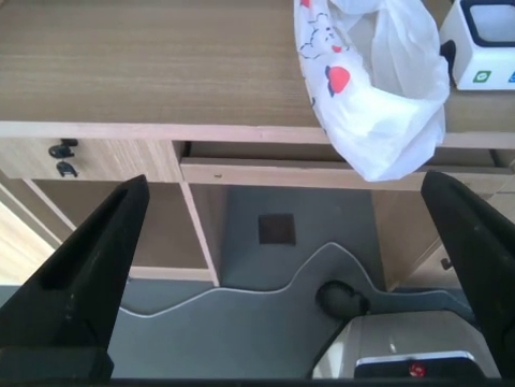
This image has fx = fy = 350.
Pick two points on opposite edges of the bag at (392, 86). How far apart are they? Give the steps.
True size ≈ 16.6 cm
Opposite edges: (309, 92), (449, 83)
Size in pixels = √((449 − 309)² + (92 − 83)²) = 140 px
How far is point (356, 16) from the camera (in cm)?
53.5
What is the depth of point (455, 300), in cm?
106.2
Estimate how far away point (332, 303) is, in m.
1.027
